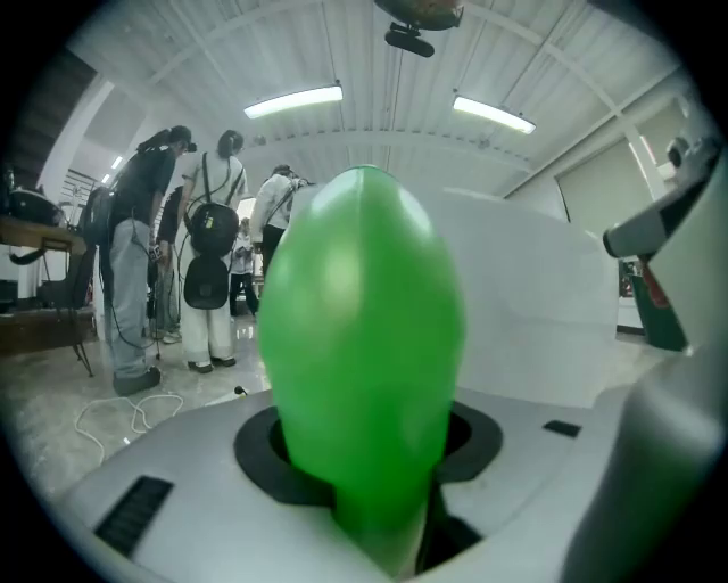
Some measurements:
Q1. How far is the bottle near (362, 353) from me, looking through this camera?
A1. 39 millimeters

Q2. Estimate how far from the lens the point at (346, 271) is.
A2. 41 millimeters

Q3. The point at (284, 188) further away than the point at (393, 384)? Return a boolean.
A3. True

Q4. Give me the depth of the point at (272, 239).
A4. 1029 millimeters

